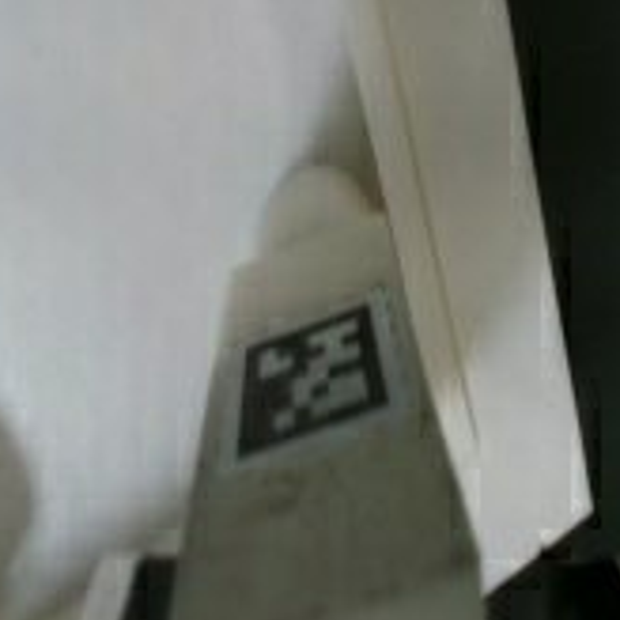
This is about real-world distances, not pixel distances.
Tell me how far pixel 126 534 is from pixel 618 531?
0.442 ft

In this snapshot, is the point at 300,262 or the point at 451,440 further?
the point at 451,440

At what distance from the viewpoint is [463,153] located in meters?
0.113

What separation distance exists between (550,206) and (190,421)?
0.095m

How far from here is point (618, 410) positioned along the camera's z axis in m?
0.158

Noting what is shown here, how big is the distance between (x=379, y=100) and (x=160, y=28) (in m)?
0.052

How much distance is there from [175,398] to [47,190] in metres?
0.040

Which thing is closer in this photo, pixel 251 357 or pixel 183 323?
pixel 251 357

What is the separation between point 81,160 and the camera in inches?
5.45

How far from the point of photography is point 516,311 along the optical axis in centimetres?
12.1

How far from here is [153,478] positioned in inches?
6.16

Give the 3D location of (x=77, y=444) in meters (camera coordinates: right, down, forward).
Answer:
(-0.058, 0.019, 0.154)

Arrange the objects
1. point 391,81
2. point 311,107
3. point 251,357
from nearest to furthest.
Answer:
1. point 251,357
2. point 391,81
3. point 311,107

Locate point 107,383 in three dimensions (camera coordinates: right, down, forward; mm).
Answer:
(-50, 10, 150)

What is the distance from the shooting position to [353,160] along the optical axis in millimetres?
139

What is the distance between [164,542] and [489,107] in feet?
0.336

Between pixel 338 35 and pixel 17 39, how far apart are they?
0.070 metres

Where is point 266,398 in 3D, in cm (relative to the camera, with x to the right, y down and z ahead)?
(-0.6, 0.7, 8.0)

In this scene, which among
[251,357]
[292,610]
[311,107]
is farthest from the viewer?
[311,107]

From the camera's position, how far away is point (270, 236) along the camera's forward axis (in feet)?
0.447

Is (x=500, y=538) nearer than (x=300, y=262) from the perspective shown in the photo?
No

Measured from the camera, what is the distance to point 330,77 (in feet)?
0.442

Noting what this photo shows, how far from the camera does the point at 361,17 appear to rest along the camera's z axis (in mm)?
108
